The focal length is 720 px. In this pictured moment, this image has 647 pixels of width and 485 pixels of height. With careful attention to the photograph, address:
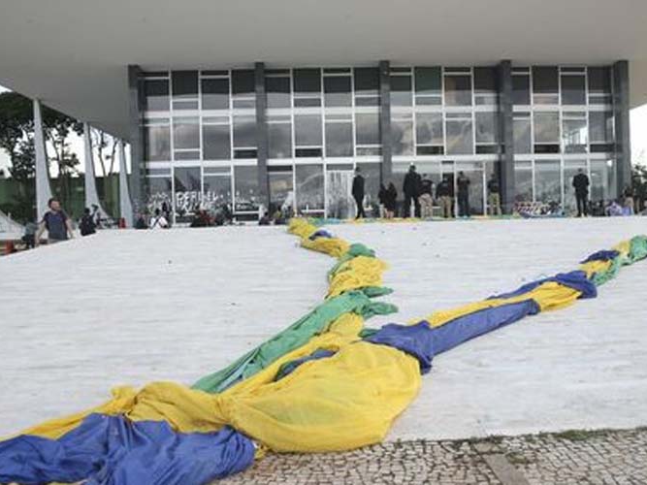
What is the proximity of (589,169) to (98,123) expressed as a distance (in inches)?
1085

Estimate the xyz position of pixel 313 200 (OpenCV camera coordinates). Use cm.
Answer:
(-37, -163, 2795)

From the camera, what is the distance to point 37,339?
6658mm

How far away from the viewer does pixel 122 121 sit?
136 ft

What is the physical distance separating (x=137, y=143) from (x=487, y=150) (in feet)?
44.2

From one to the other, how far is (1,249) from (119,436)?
30.0m

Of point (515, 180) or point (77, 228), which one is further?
point (77, 228)

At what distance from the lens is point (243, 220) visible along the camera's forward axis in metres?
27.8

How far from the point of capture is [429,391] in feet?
15.2

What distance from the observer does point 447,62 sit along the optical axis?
2782 cm

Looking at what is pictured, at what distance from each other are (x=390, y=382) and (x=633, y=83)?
105ft

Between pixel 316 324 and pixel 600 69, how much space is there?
26.4 meters

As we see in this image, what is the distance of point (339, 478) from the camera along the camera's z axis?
3.32m

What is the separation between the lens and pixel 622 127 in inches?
1086

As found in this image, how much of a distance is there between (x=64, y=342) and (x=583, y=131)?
85.4 feet

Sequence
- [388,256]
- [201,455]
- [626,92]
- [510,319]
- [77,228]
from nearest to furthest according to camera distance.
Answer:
[201,455], [510,319], [388,256], [626,92], [77,228]

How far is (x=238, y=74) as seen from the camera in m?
28.0

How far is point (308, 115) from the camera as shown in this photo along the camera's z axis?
28000mm

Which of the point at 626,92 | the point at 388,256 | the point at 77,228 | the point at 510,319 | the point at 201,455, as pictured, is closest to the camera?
the point at 201,455

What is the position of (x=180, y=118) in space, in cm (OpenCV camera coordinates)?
(-548, -475, 2793)

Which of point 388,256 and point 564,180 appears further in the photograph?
point 564,180

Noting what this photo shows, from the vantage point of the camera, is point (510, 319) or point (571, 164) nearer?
point (510, 319)

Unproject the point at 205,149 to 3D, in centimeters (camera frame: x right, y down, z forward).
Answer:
(-454, -356, 2789)
